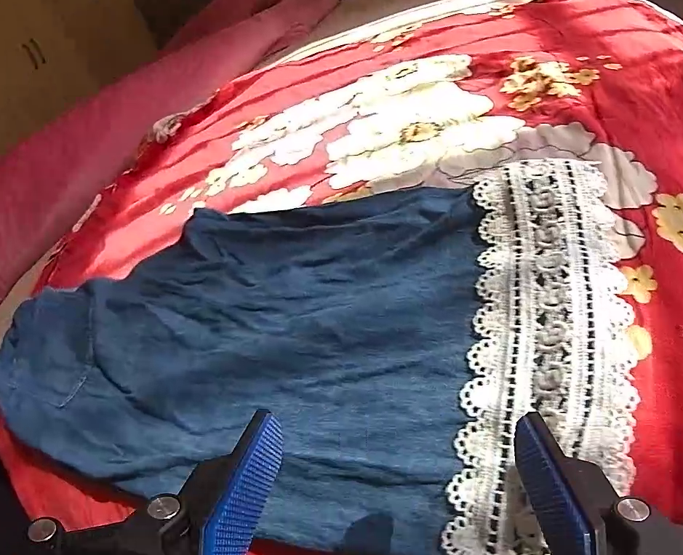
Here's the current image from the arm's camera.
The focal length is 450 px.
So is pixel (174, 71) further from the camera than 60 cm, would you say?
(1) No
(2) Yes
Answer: (2)
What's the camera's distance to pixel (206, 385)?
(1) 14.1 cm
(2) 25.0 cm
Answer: (2)
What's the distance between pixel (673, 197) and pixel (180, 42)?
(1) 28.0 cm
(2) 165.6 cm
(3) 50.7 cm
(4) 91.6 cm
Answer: (2)
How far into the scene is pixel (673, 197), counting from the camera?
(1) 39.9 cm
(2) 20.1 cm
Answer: (2)
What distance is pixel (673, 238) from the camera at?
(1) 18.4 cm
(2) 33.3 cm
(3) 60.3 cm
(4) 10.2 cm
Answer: (1)
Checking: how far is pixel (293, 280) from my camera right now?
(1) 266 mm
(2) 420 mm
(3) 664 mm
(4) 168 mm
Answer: (1)
